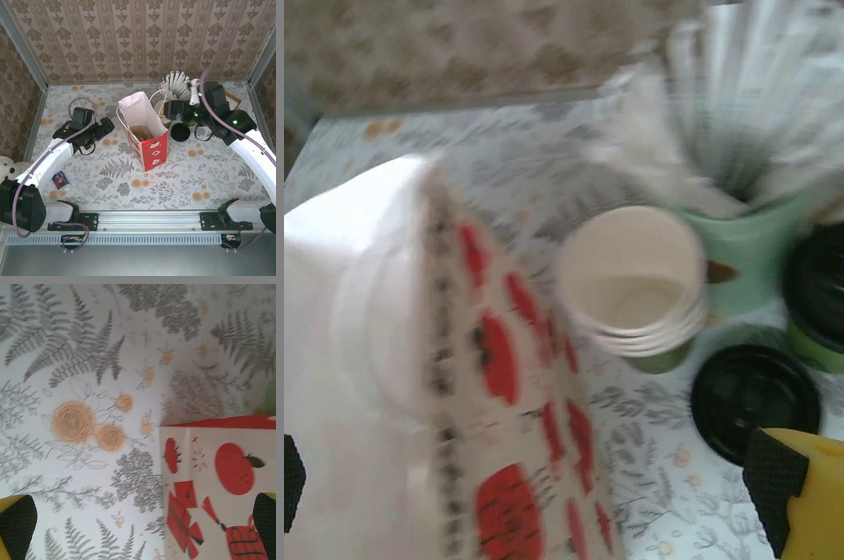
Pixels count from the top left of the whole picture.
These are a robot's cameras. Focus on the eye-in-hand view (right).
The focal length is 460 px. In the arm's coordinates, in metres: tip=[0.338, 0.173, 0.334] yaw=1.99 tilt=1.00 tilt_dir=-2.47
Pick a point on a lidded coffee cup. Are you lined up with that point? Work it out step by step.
Lidded coffee cup: pixel (843, 292)
Going straight down, the gripper lands at: (673, 509)
Offset right in the image ≈ 0.126 m
Offset up in the image ≈ 0.105 m
Image right, in the arm's axes = (cos(yaw), sin(yaw)) = (cos(1.99), sin(1.99)) = (-0.407, 0.913)
Image up, in the arm's axes = (-sin(yaw), cos(yaw)) = (-0.913, -0.407)
Move = offset right * image right + offset up * image up = 0.126 * (-0.407, 0.913) + 0.105 * (-0.913, -0.407) = (-0.147, 0.072) m
Goal = tip + move = (0.338, 0.173) + (-0.147, 0.072) = (0.191, 0.245) m
Distance to move = sqrt((-0.147)^2 + 0.072^2) = 0.164 m
Lined up (within 0.02 m)? 0.164 >= 0.02, so no
